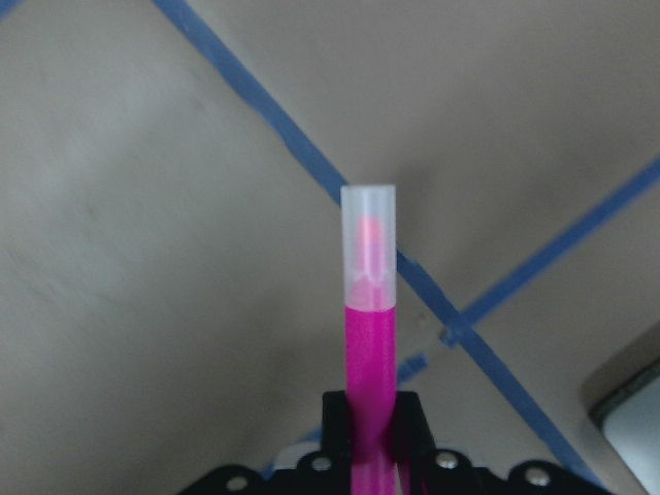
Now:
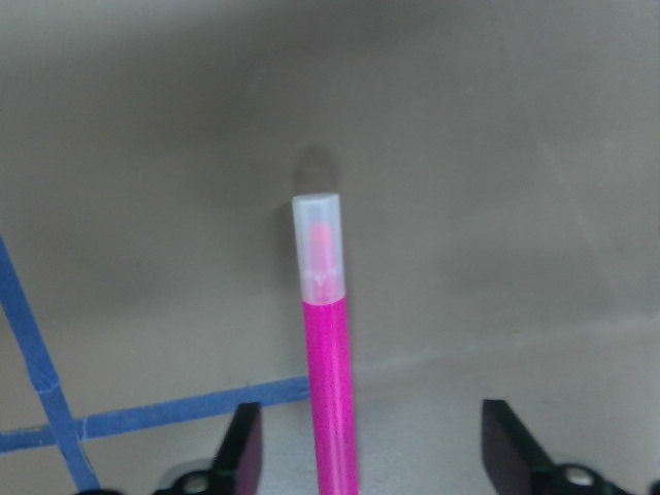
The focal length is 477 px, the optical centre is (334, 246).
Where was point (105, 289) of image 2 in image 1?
out of view
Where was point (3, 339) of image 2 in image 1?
out of view
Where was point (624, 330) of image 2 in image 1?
out of view
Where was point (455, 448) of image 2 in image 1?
out of view
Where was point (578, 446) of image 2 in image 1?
out of view
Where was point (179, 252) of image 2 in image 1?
out of view
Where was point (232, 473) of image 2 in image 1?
on the gripper
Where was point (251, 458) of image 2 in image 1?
on the gripper
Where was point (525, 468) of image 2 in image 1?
on the gripper
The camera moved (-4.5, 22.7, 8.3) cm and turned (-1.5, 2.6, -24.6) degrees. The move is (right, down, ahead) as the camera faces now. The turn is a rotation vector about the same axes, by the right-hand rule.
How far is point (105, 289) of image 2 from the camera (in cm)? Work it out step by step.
Same point in image 1: out of view, so can't triangulate
Estimated depth: about 18.1 cm
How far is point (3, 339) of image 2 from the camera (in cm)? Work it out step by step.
Same point in image 1: out of view, so can't triangulate
Estimated depth: about 18.7 cm
